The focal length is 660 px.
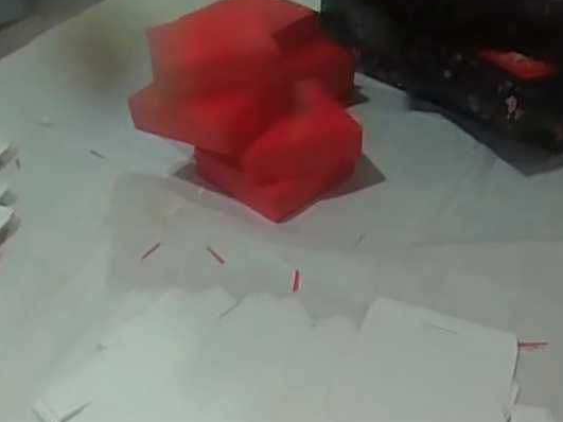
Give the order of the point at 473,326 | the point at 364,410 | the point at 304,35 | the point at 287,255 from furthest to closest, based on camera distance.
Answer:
the point at 304,35 → the point at 287,255 → the point at 473,326 → the point at 364,410

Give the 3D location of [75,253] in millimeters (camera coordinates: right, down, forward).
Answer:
(-210, 44, 668)

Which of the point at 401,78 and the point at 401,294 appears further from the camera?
the point at 401,78

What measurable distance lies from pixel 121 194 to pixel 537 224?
42.9 centimetres

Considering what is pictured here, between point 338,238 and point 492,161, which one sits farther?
point 492,161

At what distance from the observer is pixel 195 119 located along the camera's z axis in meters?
0.639

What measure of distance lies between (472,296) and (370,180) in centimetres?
17.6

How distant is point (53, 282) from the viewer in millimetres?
643

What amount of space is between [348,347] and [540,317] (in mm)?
168

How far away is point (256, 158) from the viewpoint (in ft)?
2.146

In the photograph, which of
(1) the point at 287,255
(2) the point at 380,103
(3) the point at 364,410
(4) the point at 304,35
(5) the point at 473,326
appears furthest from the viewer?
(2) the point at 380,103

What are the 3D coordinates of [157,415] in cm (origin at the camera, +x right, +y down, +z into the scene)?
(-9.3, 15.2, 49.3)

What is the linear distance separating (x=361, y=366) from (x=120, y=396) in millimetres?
192

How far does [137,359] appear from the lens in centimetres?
53.6

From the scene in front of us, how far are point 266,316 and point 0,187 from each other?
0.354 metres

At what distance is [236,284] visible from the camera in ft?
2.009

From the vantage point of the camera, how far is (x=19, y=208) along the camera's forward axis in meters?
0.699

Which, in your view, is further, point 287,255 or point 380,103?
point 380,103

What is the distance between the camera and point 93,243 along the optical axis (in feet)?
2.198

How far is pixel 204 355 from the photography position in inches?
21.21

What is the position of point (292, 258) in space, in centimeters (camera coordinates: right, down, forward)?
(1.0, 4.6, 64.4)

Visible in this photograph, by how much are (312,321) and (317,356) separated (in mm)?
37

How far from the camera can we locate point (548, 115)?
2.321 ft
